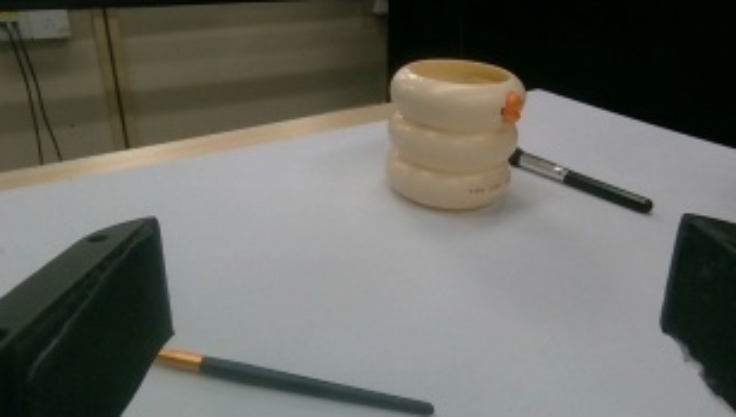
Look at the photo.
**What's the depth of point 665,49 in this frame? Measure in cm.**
106.9 cm or so.

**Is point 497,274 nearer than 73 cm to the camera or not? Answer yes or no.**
yes

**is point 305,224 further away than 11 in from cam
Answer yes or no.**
yes

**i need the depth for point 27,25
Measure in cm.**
123.4 cm, roughly.

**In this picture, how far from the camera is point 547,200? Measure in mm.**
Estimated at 435 mm.

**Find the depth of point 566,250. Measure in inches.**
Maybe 14.4 in.

